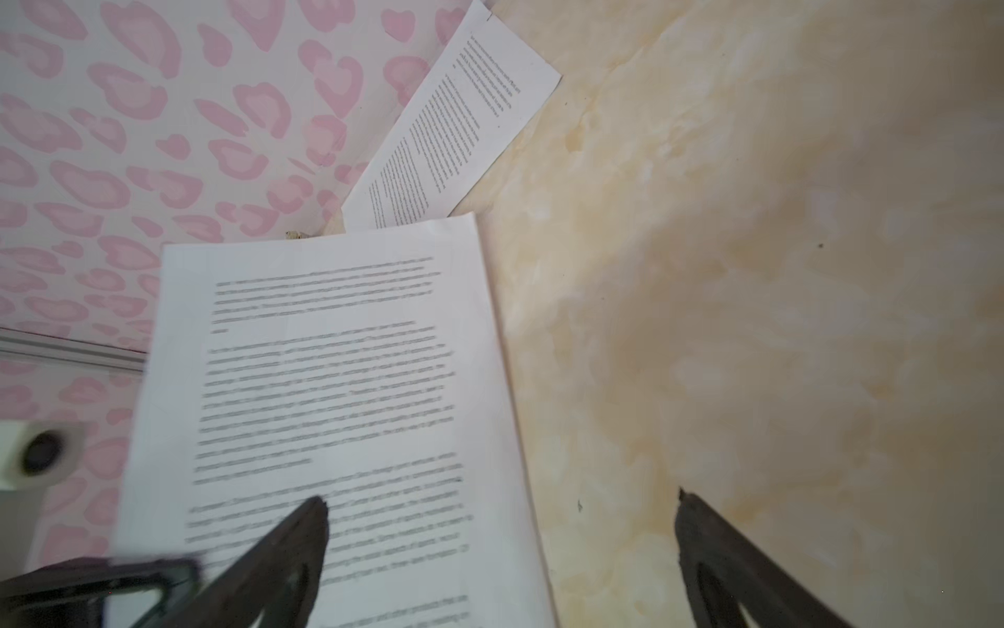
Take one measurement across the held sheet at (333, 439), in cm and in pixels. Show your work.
Physical span ≈ 22.8 cm
Opposite edges: (127, 461), (515, 421)
Span in the image = √((515 - 127)² + (461 - 421)²) = 390 px
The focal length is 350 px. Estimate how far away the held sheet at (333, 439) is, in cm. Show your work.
Distance = focal length · physical span / span in the image = 350 · 22.8 / 390 = 20.5 cm
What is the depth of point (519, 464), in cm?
20.3
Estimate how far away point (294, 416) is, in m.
0.218
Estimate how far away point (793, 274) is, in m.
0.143
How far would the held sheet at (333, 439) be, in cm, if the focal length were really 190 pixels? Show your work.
Distance = focal length · physical span / span in the image = 190 · 22.8 / 390 = 11.1 cm
